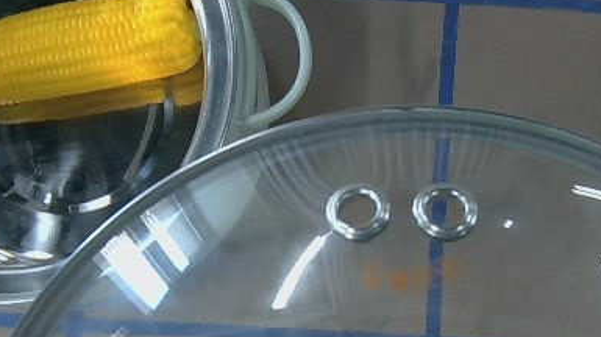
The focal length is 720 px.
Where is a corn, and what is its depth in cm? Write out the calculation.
Location: (116, 39)
Edge pixels: (34, 11), (50, 97)
Span in the image = √((50 - 34)² + (97 - 11)²) = 87 px
Physical span ≈ 4.6 cm
Depth = focal length · physical span / span in the image = 720 · 4.6 / 87 = 38.1 cm
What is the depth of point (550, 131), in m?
0.215
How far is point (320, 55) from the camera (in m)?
0.487
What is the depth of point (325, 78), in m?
0.487
